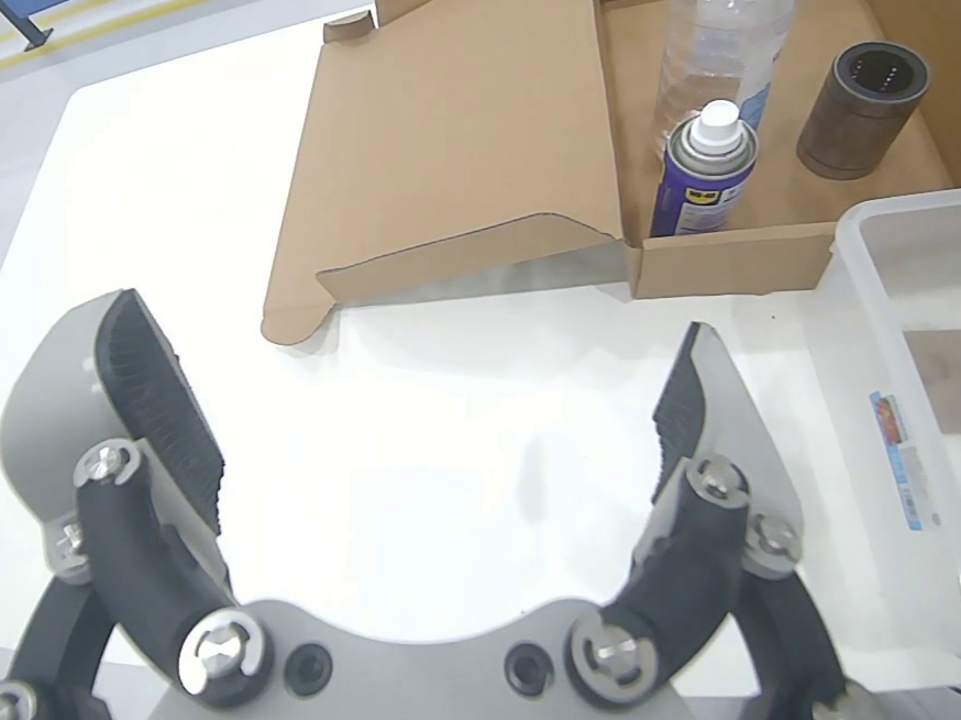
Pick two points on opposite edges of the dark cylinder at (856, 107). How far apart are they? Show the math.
Real span: about 5.1 cm
Opposite edges: (822, 85), (898, 134)
Apparent span = sqrt((898 - 822)^2 + (134 - 85)^2) = 90 px
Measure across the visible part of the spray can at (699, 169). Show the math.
Real span: about 4.0 cm
Opposite edges: (664, 163), (746, 179)
Apparent span = sqrt((746 - 664)^2 + (179 - 163)^2) = 84 px
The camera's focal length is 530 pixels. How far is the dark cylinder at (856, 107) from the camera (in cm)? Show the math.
Depth = focal length * real span / apparent span = 530 * 5.1 / 90 = 30.0 cm
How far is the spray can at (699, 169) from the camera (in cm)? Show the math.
Depth = focal length * real span / apparent span = 530 * 4.0 / 84 = 25.2 cm
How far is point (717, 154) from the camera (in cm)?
25.8
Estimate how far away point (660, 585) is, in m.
0.071
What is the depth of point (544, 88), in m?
0.364
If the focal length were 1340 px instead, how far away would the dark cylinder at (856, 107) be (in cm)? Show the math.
Depth = focal length * real span / apparent span = 1340 * 5.1 / 90 = 75.9 cm
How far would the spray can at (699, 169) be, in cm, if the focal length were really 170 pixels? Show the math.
Depth = focal length * real span / apparent span = 170 * 4.0 / 84 = 8.1 cm
